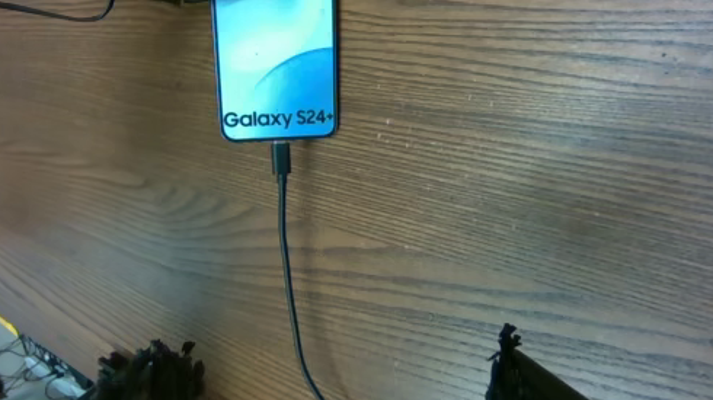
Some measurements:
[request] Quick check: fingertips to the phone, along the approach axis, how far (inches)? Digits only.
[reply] 9.4
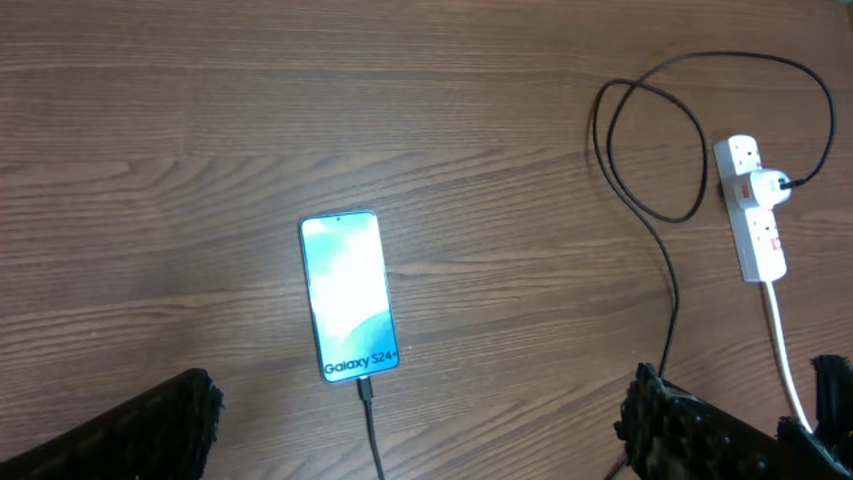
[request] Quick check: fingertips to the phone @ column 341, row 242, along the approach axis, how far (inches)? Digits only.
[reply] 12.2
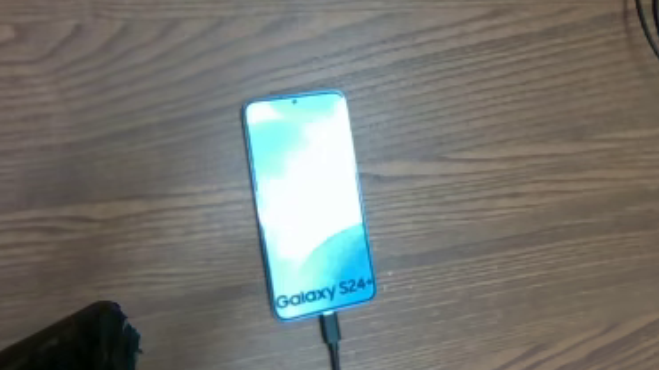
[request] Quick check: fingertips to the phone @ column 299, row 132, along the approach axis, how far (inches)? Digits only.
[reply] 12.2
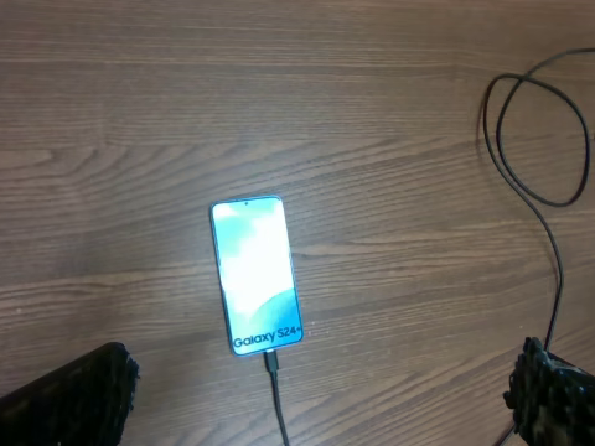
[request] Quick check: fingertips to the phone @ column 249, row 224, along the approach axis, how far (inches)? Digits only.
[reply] 12.2
